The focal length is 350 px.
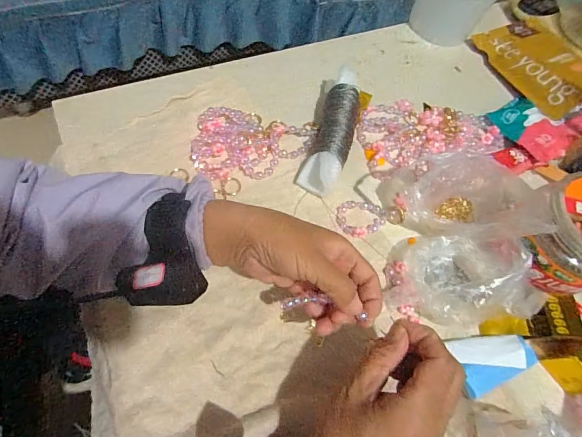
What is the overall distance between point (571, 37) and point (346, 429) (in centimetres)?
67.9

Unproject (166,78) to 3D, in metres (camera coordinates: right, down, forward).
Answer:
(-0.171, -0.190, 0.466)

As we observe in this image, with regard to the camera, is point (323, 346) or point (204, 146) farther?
point (204, 146)

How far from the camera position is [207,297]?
35.2 centimetres

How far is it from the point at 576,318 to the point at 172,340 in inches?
16.54

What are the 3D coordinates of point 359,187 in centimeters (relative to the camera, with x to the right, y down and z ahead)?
(8.3, -3.9, 44.2)

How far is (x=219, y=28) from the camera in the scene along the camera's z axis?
3.154ft

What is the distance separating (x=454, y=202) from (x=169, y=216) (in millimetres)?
339

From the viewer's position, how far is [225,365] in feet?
1.073

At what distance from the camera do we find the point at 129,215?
291mm

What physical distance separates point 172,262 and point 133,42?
2.745 ft

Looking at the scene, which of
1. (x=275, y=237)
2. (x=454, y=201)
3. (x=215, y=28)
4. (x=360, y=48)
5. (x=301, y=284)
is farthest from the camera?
(x=215, y=28)

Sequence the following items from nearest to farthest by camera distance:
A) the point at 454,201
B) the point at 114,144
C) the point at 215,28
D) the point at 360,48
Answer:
the point at 114,144
the point at 454,201
the point at 360,48
the point at 215,28

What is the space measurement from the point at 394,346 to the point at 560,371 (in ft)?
0.707

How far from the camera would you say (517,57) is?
55.6 cm

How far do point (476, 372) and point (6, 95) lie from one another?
1150 millimetres

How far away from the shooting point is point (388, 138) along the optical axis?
1.518 feet

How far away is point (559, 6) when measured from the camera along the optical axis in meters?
0.632

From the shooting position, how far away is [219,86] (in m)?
0.470

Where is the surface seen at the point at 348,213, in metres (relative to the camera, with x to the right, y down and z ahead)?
(0.066, -0.006, 0.415)

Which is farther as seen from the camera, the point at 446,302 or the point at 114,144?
the point at 114,144

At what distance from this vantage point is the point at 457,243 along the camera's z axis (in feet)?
1.291
